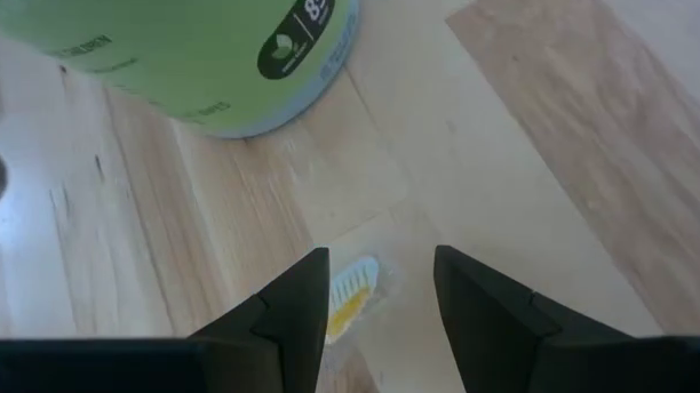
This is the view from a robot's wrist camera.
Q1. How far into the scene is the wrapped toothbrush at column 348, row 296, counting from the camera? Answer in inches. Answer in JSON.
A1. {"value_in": 5.5}

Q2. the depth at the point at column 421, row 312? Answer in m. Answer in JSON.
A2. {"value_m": 0.129}

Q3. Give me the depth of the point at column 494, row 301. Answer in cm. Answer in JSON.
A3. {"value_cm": 7.1}

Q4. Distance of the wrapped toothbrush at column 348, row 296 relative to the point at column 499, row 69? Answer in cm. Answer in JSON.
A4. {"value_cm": 10.1}

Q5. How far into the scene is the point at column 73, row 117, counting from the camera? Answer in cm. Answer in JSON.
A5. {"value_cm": 21.1}

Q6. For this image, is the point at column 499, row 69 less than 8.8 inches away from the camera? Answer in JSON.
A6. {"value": true}

